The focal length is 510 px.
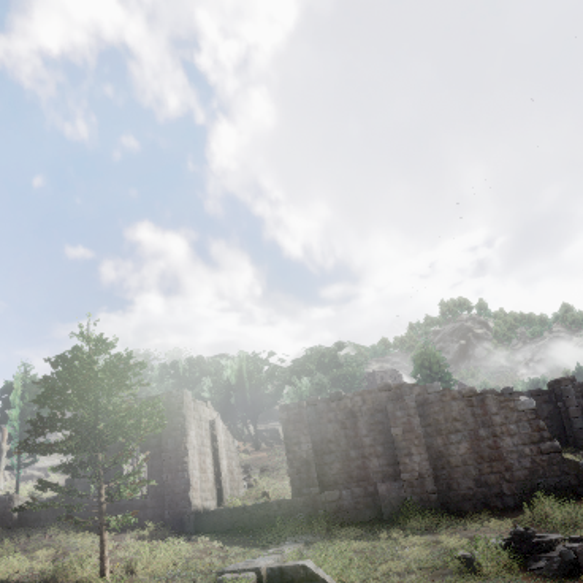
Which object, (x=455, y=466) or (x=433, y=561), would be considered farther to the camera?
(x=455, y=466)

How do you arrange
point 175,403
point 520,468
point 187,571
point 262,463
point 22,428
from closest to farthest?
point 187,571 < point 520,468 < point 175,403 < point 22,428 < point 262,463

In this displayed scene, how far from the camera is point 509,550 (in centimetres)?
1413

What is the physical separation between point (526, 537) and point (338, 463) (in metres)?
9.61

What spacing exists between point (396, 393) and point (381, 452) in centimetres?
279

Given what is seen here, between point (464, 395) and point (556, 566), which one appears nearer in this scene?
point (556, 566)

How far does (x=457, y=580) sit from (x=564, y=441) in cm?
2031

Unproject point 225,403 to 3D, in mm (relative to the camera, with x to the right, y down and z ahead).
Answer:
(-8996, 15682, 66121)

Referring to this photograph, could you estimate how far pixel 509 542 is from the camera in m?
14.7

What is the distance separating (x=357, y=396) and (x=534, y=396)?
13.4 metres

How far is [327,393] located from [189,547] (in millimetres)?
34972

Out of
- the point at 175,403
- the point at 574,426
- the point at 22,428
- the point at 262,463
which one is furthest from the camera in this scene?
the point at 262,463

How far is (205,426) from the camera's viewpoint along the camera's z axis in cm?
2833

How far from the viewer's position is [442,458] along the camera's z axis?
22.3 meters

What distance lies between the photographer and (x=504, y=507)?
827 inches

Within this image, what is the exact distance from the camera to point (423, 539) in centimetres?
1783

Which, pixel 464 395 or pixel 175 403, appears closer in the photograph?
pixel 464 395

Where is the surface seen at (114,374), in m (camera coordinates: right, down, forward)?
(-5.38, 2.68, 14.81)

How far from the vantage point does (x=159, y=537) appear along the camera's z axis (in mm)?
20401

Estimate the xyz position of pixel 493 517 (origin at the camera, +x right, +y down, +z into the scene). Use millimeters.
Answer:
(8020, 9302, 20218)

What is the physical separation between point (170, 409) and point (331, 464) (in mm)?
8407

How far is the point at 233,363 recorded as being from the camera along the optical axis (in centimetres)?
6360

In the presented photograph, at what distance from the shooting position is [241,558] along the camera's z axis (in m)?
17.0
